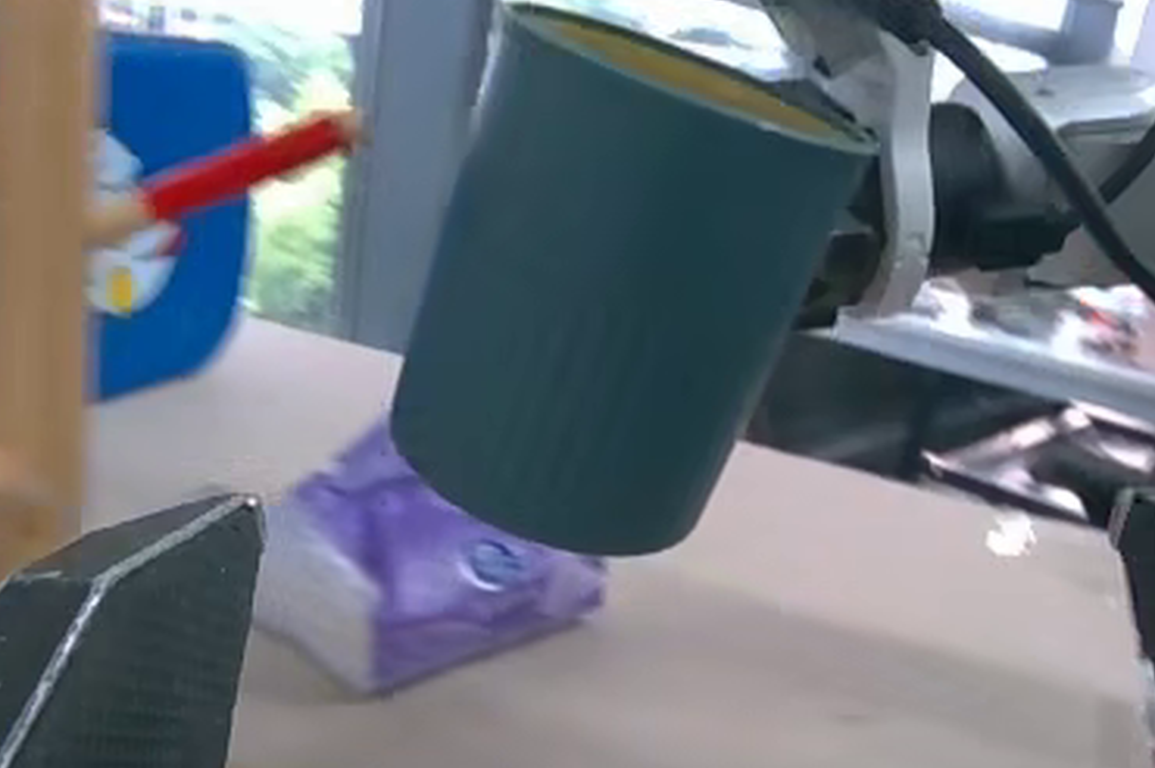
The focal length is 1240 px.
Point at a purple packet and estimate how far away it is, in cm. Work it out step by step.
Location: (419, 585)
Edge pixels: (281, 495), (509, 649)
Span in pixels = √((509 - 281)² + (649 - 495)²) = 275 px
Physical span ≈ 9.4 cm
Distance from the camera = focal length × physical span / span in pixels = 1240 × 9.4 / 275 = 42.4 cm
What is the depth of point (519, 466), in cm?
26.9
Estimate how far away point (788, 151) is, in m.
0.246
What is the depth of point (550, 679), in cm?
42.7
